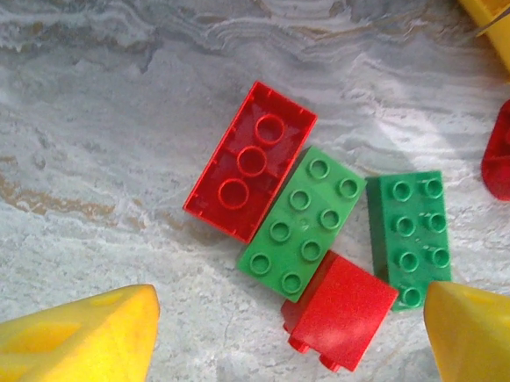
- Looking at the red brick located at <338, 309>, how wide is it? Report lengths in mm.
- 33 mm
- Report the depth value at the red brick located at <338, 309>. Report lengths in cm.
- 14.1 cm
